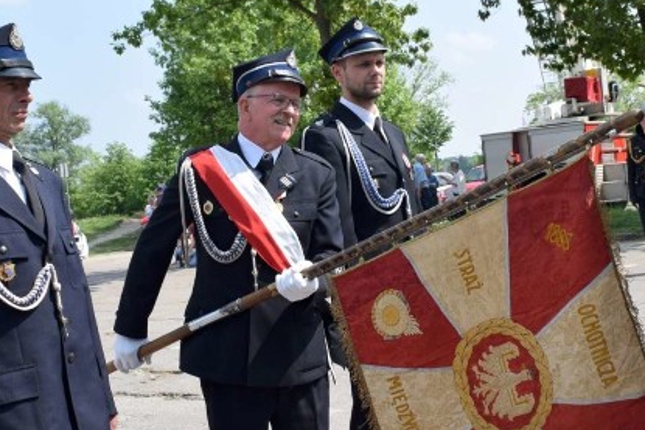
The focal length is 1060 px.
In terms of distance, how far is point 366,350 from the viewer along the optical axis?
346cm

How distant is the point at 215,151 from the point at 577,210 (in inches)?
57.5

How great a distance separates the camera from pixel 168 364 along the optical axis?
1028cm

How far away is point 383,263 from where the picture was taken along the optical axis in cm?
347

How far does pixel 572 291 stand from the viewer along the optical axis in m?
3.17

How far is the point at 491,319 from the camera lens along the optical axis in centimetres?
326

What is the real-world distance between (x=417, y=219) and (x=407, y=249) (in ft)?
0.40

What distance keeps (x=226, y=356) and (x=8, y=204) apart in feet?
3.35

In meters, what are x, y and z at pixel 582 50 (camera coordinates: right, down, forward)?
(4.71, -2.98, 19.26)

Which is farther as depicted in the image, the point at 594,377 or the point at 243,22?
the point at 243,22

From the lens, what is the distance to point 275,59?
397cm

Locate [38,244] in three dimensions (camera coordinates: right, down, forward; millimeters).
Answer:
(-862, 90, 3192)

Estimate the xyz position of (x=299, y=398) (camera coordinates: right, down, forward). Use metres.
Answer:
(-0.09, 0.68, 3.87)

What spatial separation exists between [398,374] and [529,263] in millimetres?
569

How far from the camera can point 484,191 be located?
3.22 metres

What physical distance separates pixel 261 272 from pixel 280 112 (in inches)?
23.8

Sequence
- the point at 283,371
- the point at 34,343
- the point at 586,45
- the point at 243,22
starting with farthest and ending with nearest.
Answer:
1. the point at 243,22
2. the point at 586,45
3. the point at 283,371
4. the point at 34,343

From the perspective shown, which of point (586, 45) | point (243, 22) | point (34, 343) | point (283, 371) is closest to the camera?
point (34, 343)

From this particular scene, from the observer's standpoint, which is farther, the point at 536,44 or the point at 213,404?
the point at 536,44

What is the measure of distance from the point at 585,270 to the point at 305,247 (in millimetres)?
1253

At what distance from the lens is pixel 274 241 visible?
3808 millimetres

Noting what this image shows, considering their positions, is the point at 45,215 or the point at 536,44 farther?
the point at 536,44

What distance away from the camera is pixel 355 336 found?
137 inches
